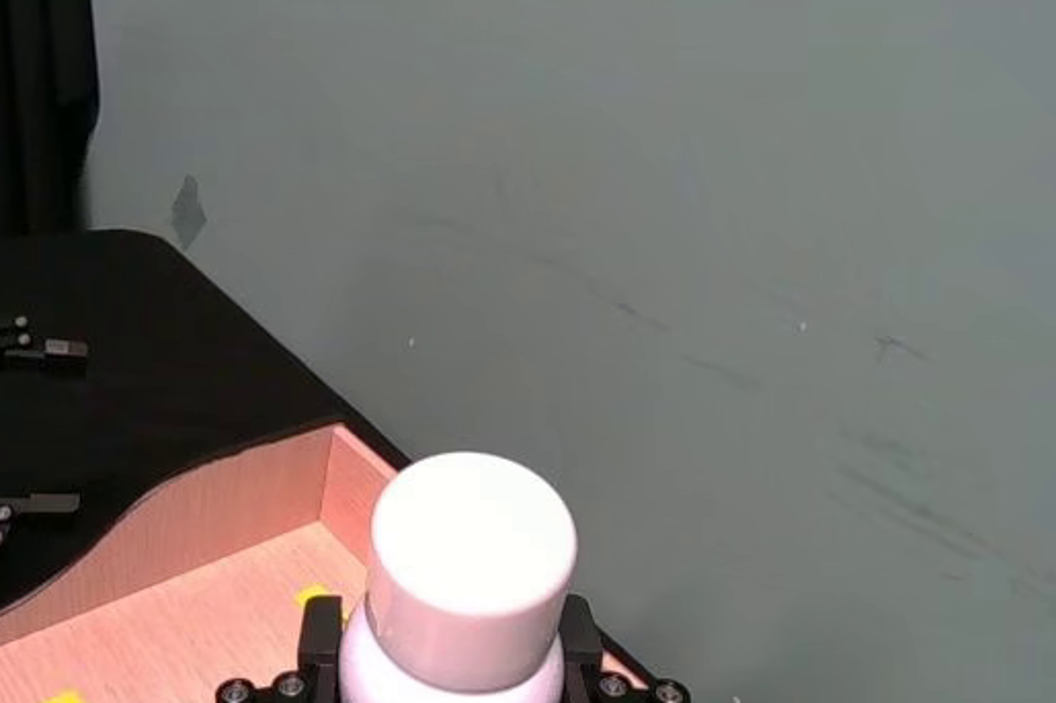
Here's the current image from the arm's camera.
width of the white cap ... 3.2 centimetres
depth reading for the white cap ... 13.3 centimetres
